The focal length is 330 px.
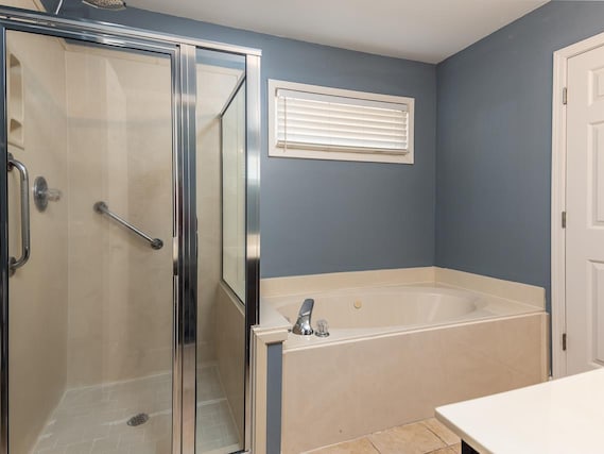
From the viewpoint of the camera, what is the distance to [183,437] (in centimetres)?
141

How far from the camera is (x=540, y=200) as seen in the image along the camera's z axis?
6.94 ft

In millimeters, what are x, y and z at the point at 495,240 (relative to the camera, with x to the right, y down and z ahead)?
(1359, 98, 2406)

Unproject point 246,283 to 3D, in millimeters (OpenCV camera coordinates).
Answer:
(-255, 257, 1505)

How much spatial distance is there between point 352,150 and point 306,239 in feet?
2.59

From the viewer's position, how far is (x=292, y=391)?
1.52 m

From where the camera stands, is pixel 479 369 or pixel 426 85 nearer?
pixel 479 369

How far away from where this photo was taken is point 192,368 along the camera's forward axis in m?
1.44

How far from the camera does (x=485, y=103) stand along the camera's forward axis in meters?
2.45

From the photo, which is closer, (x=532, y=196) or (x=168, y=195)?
(x=168, y=195)

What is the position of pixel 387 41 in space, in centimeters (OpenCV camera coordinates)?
(63, -136, 247)

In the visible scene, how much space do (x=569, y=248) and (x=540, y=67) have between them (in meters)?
1.11

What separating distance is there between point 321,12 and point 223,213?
1.45 m

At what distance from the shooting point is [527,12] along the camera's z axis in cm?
213

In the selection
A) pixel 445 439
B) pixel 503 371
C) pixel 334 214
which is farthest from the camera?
pixel 334 214

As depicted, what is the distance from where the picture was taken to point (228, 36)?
7.34 feet

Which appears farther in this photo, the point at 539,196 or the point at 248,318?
the point at 539,196

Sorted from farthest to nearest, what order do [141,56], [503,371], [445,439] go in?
[503,371] > [445,439] > [141,56]

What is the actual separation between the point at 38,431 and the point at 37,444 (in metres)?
0.06

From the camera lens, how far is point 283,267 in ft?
8.05

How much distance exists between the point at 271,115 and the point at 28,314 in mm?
1799

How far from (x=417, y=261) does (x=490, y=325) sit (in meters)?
0.98

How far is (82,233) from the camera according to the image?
175cm
